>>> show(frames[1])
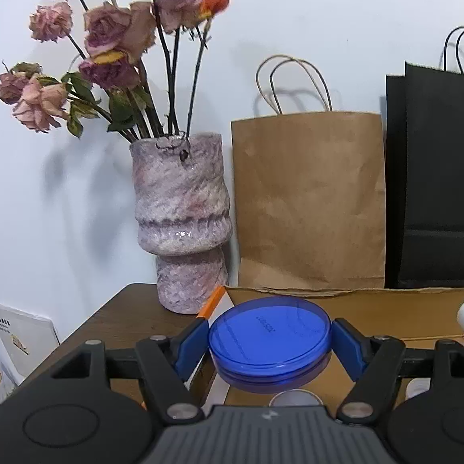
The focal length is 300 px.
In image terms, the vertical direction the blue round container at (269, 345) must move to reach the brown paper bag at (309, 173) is up.
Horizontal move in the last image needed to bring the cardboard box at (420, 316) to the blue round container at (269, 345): left.
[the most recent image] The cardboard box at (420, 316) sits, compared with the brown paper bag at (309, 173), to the right in the photo.
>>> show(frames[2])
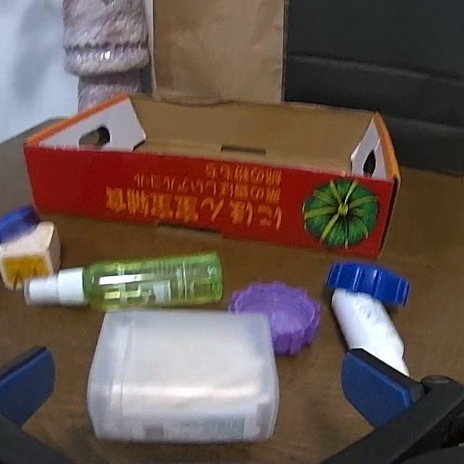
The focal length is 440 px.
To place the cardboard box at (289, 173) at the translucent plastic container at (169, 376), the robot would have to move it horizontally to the left in the image.
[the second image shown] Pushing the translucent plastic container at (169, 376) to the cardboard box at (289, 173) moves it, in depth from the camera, farther
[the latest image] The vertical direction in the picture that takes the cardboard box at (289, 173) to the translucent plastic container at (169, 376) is down.
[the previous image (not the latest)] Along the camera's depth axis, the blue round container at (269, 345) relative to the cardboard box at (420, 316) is closer.
